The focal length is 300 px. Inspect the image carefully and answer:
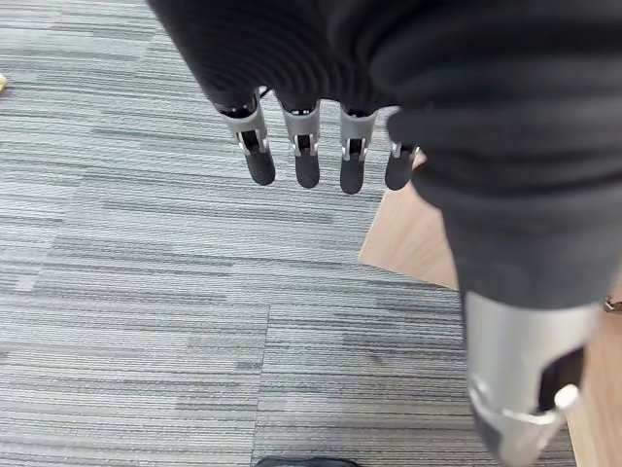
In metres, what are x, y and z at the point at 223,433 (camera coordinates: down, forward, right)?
(0.271, 0.454, -0.141)

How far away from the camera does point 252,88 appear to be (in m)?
0.090

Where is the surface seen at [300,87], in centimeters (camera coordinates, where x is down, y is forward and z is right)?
(-4.6, 8.6, -0.5)

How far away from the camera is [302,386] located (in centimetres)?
48.8

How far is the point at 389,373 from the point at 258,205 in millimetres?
401

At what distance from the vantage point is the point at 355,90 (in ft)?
0.286

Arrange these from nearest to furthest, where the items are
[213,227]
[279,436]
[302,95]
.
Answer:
[302,95] < [279,436] < [213,227]

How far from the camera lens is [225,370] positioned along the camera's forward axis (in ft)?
1.604

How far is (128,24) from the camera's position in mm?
832

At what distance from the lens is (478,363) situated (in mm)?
70

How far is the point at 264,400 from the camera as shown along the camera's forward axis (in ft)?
1.560

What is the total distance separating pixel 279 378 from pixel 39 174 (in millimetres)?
626

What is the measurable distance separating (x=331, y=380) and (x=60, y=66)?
0.966 metres

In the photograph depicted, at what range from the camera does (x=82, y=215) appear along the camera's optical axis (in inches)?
22.92

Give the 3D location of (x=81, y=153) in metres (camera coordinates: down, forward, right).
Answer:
(-0.206, 0.642, -0.498)

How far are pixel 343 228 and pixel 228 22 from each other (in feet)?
1.837

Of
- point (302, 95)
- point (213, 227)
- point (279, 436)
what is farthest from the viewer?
point (213, 227)

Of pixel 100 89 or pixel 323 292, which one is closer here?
pixel 323 292

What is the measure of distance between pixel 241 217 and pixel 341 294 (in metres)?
0.252

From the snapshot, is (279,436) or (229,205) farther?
(229,205)

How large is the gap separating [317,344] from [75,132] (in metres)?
0.687

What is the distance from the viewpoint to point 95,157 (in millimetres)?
642
